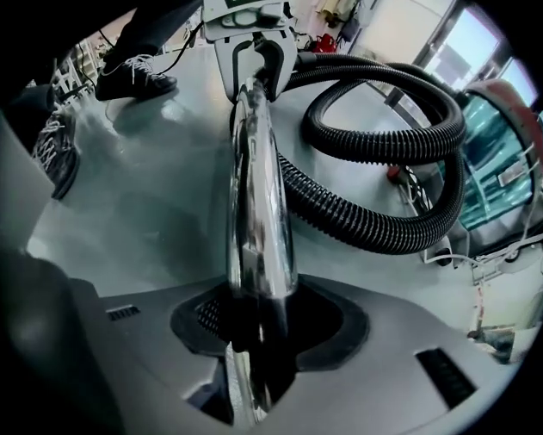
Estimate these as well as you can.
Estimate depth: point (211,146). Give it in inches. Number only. 6.9
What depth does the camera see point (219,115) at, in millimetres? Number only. 208
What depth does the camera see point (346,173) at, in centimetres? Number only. 21.4
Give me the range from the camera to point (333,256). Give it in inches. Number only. 6.1
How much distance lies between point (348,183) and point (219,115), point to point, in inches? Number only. 11.0
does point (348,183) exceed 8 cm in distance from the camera Yes.
